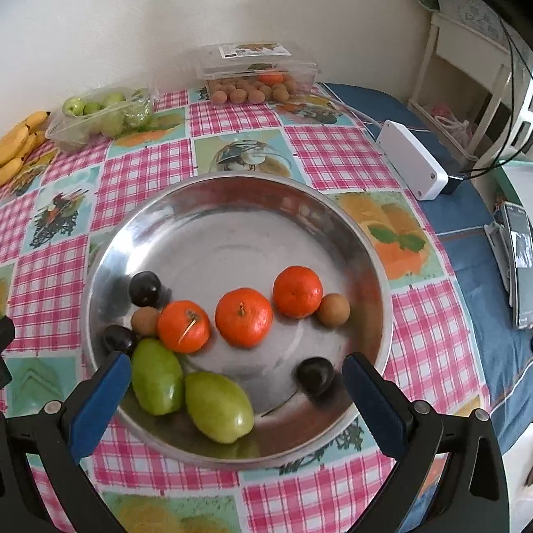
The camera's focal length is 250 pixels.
To line the brown round fruit at (335,308) up vertically with the tangerine at (244,313) in the picture, must the brown round fruit at (335,308) slide to the left? -> yes
In a horizontally flipped copy of this photo, which side of the brown round fruit at (335,308) would the tangerine at (244,313) be on: right or left? -> right
